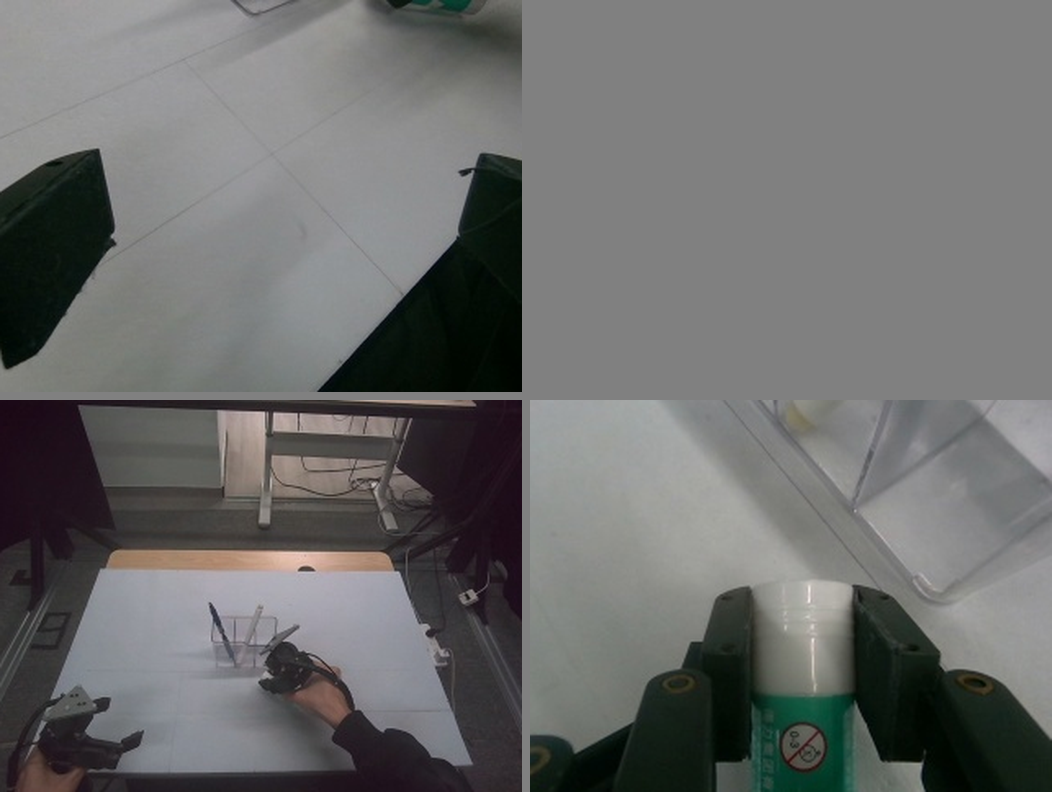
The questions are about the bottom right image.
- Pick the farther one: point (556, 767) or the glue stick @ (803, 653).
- the glue stick @ (803, 653)
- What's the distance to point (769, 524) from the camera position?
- ~13.0 cm
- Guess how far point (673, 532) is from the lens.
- ~12.9 cm
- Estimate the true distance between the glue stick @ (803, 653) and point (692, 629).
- ~5.4 cm
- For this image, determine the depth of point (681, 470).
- ~13.4 cm
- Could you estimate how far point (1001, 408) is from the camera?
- ~14.0 cm
